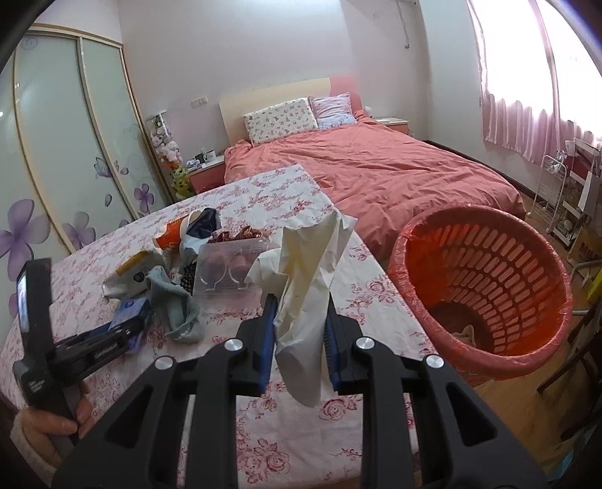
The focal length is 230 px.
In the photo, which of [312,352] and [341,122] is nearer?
[312,352]

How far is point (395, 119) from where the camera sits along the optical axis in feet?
7.481

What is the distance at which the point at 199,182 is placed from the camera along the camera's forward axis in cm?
204.1

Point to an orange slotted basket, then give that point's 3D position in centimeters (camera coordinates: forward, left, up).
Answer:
(485, 278), at (33.0, -35.2, -6.3)

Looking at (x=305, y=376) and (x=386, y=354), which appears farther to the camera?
(x=305, y=376)

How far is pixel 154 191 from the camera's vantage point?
78.99 inches

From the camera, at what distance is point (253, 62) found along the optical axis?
5.878 ft

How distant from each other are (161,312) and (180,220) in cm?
16.8

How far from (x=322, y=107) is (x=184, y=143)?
1.508 metres

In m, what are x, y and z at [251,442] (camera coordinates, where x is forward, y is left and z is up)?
(0.122, 0.035, -0.145)

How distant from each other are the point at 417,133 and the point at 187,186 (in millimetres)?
2981

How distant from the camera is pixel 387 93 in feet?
7.319

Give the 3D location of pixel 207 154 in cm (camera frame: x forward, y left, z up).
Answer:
(211.0, 95.0, 93.8)

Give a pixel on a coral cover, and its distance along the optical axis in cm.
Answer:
(395,169), 105.4 cm

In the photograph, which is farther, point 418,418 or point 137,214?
point 137,214

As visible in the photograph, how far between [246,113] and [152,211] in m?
1.342

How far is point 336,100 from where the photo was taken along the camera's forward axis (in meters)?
2.059

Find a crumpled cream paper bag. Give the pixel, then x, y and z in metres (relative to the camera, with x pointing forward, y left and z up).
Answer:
[309, 286], at (0.106, -0.004, -0.019)

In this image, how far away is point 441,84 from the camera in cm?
192.9

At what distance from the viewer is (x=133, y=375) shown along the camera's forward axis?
0.171m
